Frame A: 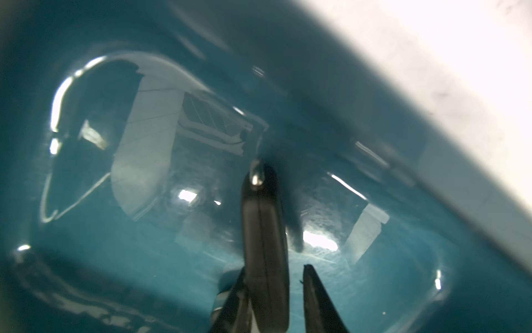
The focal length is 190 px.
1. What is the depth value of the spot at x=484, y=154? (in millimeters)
Depth: 91 mm.
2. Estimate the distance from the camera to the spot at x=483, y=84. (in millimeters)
80 mm from the camera.
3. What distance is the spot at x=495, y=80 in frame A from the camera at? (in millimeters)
Close to 80 mm.
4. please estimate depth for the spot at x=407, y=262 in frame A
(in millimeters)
Somewhere near 109 mm.
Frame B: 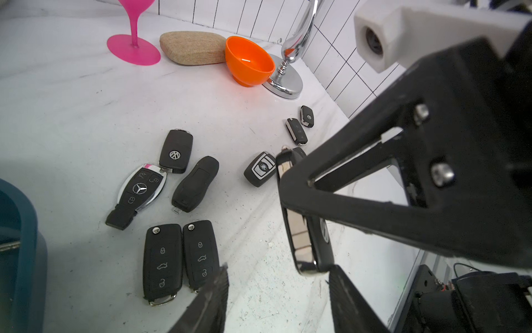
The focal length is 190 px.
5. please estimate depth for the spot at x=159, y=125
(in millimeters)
273 mm.
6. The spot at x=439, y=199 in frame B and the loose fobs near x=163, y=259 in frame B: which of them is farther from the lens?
The more distant is the loose fobs near x=163, y=259 in frame B.
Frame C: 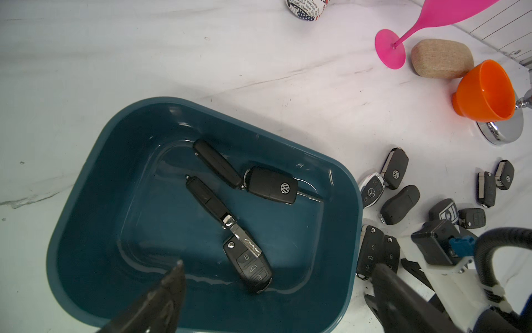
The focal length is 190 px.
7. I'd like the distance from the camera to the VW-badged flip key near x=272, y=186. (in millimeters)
Roughly 219 mm.
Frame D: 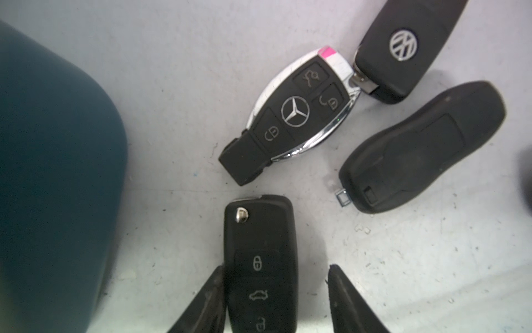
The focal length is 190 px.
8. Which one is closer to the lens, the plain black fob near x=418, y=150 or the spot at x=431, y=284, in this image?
The closer one is the plain black fob near x=418, y=150.
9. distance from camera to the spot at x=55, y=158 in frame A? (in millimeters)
Roughly 77 mm from the viewpoint.
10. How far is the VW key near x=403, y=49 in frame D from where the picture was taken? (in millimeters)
Estimated at 82 mm.
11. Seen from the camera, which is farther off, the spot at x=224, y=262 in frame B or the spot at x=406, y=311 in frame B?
Farther: the spot at x=406, y=311 in frame B
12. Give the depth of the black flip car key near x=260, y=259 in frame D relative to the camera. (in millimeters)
Estimated at 83 mm.
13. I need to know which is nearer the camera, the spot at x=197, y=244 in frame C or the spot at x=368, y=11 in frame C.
The spot at x=197, y=244 in frame C is closer to the camera.
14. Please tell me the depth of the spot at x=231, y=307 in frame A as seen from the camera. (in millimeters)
About 67 mm from the camera.
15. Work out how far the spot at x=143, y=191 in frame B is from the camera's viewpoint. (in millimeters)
Roughly 205 mm from the viewpoint.
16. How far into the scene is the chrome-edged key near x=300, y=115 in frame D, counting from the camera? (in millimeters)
Roughly 82 mm from the viewpoint.
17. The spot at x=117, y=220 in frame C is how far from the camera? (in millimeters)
Close to 178 mm.
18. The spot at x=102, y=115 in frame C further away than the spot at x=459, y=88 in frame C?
no
